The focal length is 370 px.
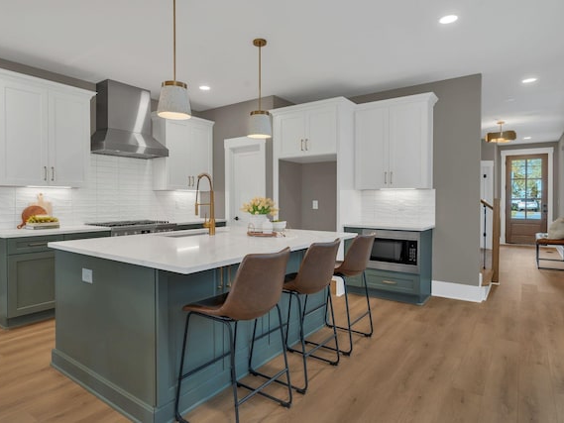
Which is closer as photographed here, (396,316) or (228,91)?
(396,316)

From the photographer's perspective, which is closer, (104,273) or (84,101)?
(104,273)

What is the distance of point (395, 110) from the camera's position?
15.4 feet

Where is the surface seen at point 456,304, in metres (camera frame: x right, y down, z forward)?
(2.04, 1.09, 4.39)

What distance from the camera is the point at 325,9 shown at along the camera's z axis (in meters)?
3.00

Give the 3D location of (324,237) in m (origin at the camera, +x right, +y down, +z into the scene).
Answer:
(0.35, 0.21, 3.08)

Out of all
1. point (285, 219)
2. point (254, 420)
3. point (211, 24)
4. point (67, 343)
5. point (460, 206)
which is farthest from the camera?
point (285, 219)

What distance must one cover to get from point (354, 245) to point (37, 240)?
3.06 meters

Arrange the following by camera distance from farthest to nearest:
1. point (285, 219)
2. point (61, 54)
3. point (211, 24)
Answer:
point (285, 219) → point (61, 54) → point (211, 24)

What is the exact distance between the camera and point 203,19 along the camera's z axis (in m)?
3.15

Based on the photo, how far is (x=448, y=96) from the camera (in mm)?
4617

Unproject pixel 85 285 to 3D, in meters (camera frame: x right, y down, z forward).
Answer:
(-1.28, 0.49, 2.37)

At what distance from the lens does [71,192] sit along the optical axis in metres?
4.46

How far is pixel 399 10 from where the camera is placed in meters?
3.04

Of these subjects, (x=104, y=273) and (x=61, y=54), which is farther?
(x=61, y=54)

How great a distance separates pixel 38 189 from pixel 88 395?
284cm

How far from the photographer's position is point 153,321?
1.97 meters

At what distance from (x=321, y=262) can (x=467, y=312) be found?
2.51 m

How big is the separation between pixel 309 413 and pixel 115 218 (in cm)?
390

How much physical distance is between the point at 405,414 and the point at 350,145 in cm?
347

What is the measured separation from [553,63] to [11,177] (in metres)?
5.96

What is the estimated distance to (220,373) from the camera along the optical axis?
2.38 m

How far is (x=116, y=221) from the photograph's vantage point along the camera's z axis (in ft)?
15.9
